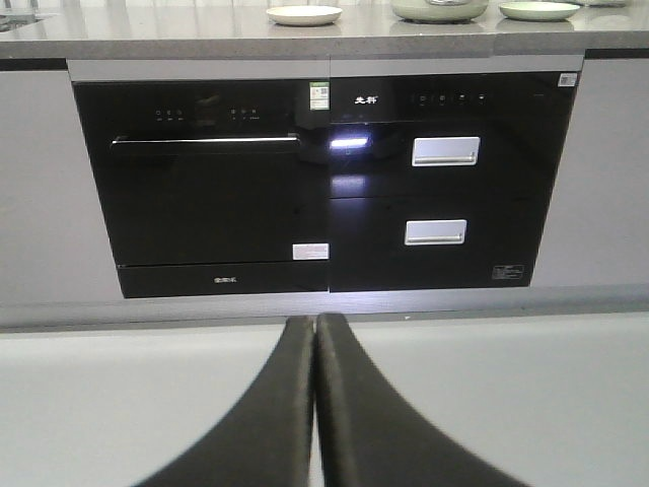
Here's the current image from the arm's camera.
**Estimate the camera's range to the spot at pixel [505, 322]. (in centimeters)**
150.0 centimeters.

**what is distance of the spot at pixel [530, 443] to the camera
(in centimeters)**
113.8 centimeters.

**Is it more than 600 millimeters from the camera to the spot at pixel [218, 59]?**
Yes.

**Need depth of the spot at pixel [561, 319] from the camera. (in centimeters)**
151.1 centimeters.

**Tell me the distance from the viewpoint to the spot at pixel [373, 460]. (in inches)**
2.5 inches.

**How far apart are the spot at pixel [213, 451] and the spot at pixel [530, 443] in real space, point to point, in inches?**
49.9 inches.

